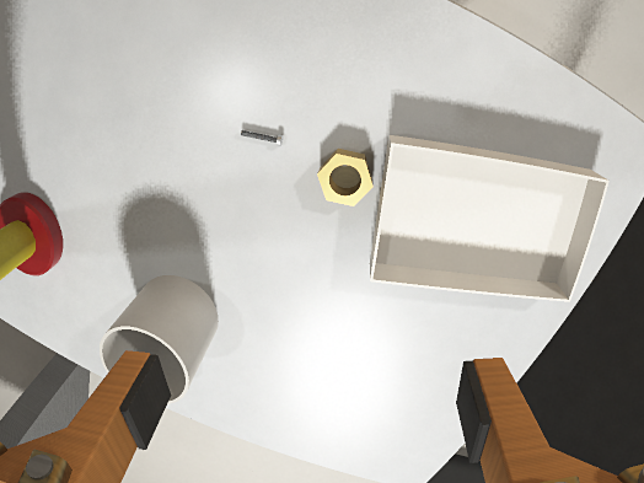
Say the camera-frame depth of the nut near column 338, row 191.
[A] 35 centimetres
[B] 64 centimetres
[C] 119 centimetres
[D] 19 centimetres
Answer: [A]
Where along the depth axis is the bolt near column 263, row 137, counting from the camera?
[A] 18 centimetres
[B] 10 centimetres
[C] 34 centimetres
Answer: [C]
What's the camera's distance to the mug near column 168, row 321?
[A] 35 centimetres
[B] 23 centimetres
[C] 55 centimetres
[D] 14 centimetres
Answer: [A]
